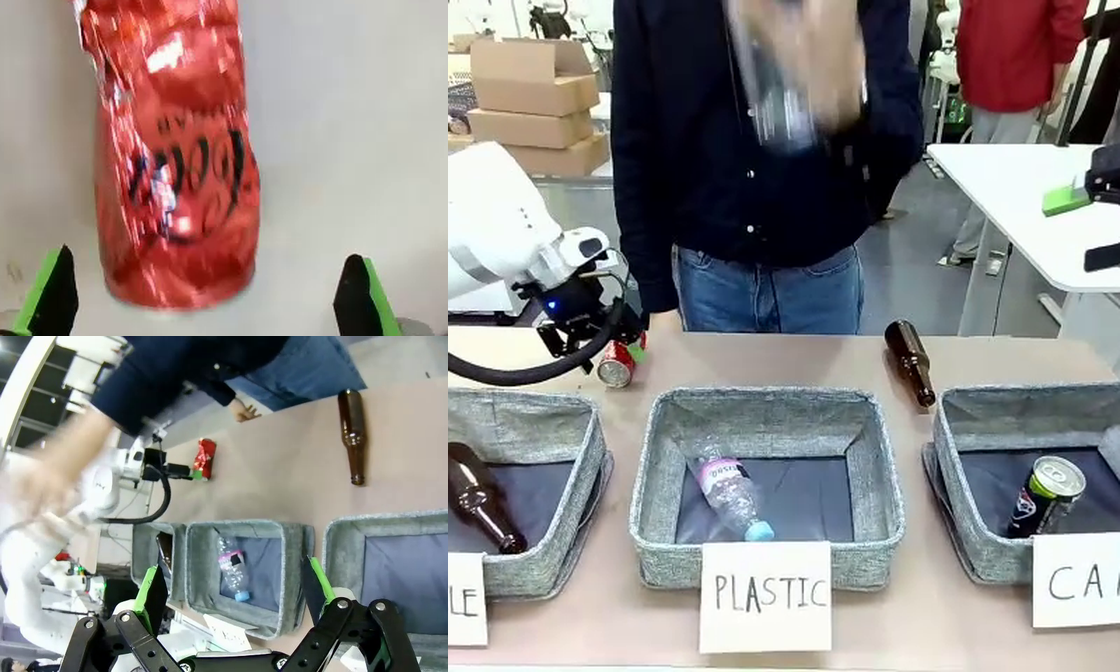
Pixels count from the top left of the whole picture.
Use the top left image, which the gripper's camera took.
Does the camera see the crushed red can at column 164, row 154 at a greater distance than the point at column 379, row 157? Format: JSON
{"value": false}
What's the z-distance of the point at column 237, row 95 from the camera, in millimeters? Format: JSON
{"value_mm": 128}
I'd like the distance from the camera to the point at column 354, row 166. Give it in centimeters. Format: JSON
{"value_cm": 20.9}
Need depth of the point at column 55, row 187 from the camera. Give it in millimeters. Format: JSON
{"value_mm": 163}
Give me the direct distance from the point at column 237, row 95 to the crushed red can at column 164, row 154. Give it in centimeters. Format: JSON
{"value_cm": 2.5}
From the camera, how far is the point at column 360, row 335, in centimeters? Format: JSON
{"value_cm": 12.0}
